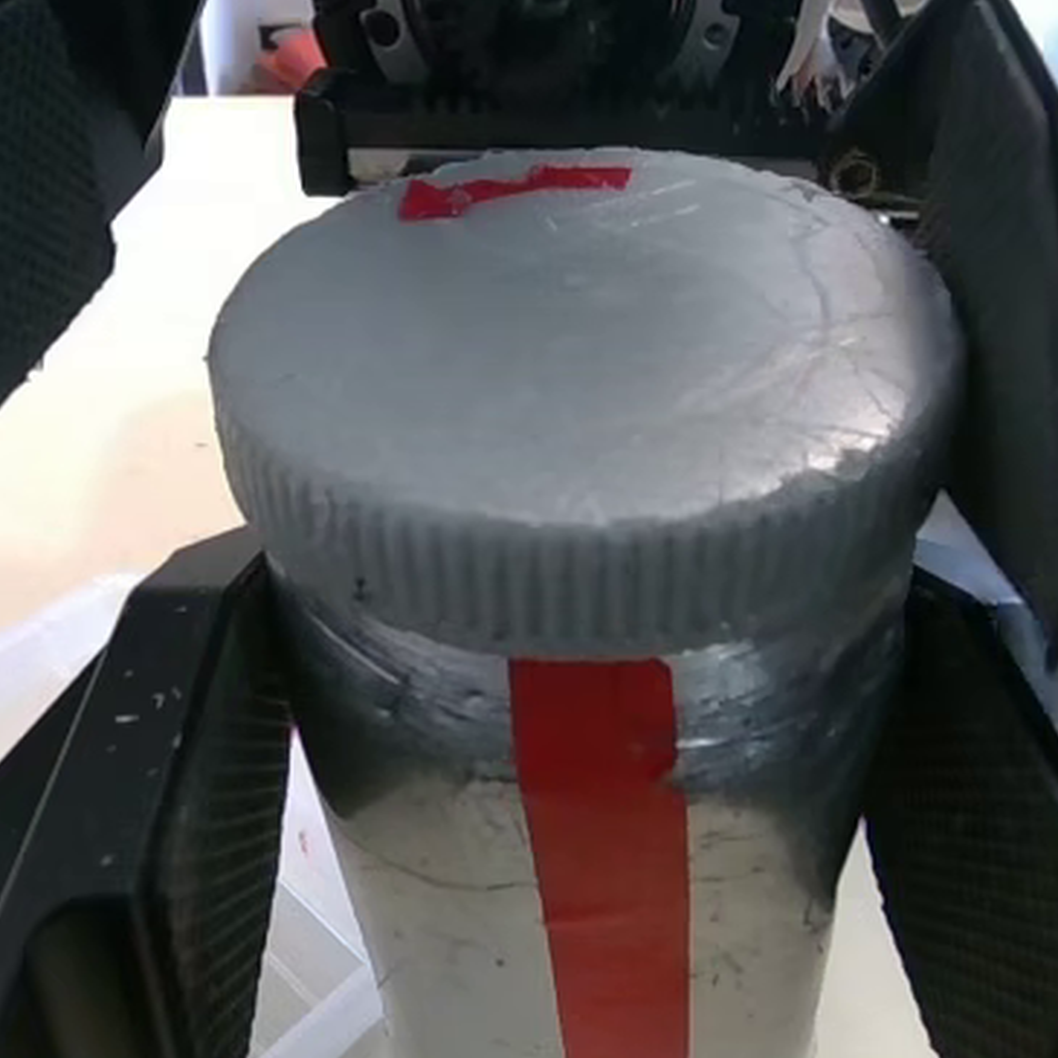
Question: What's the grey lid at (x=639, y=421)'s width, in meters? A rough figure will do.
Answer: 0.04 m

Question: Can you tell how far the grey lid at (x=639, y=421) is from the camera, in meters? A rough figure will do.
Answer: 0.06 m

